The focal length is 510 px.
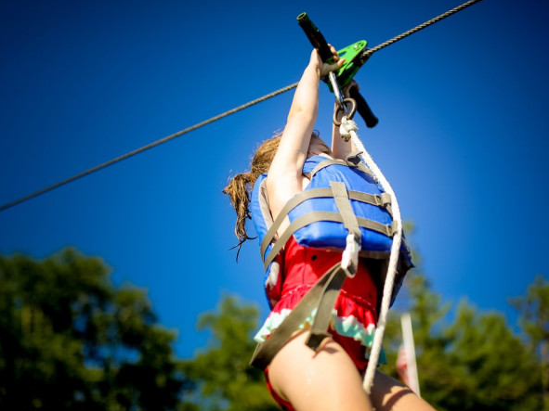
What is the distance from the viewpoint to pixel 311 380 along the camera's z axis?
1.73m

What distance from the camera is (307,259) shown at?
222 cm

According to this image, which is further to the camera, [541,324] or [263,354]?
[541,324]

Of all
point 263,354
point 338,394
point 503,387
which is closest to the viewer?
point 338,394

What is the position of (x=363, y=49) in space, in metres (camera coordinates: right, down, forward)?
(0.48, -0.84, 2.74)

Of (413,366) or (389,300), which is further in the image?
(413,366)

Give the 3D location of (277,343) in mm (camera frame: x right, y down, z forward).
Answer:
(11, 526, 1935)

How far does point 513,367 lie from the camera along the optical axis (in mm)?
19480

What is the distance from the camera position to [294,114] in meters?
2.37

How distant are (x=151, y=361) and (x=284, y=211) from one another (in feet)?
73.3

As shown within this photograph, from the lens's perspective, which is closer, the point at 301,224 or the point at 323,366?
the point at 323,366

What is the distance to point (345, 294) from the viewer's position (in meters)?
2.10

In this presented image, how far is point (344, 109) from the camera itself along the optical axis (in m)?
2.61

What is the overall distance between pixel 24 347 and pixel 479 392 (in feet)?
52.3

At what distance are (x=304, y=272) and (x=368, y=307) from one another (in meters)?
0.32

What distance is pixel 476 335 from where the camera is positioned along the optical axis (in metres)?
18.3

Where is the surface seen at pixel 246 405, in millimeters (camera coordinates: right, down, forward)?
(-1076, 7777, 19735)

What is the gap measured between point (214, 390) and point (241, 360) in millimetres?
1727

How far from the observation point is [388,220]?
7.39ft

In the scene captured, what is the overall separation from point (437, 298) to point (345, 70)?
1579cm

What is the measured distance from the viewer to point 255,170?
2867 millimetres

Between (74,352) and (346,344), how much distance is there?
19.3 m

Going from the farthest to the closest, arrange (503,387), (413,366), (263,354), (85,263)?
(85,263) → (503,387) → (413,366) → (263,354)
